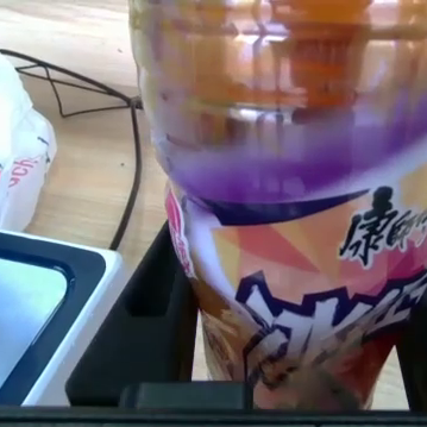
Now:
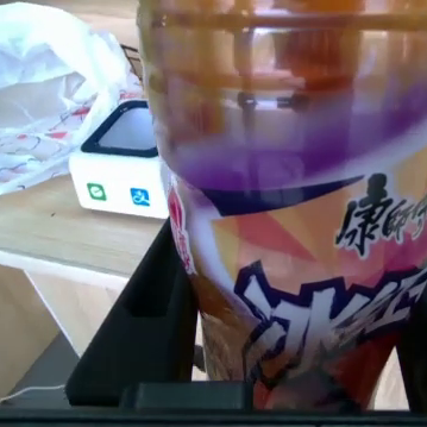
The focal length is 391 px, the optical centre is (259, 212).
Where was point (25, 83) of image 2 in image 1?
out of view
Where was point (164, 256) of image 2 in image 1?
on the gripper
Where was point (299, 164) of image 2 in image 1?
moved
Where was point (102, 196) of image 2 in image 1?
out of view
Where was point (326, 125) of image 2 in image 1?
moved
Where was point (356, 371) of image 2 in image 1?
on the gripper
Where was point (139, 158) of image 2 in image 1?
out of view
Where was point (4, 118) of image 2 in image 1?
out of view
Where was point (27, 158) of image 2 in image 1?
out of view
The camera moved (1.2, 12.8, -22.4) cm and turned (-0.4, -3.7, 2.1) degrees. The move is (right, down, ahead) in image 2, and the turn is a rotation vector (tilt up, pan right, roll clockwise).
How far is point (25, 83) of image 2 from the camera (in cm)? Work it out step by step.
Match in image 1: out of view, so can't triangulate
Depth by eye ≈ 61.2 cm
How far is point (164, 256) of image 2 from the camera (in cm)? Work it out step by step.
Match in image 1: it moves with the camera, so can't triangulate
Depth by eye ≈ 9.7 cm
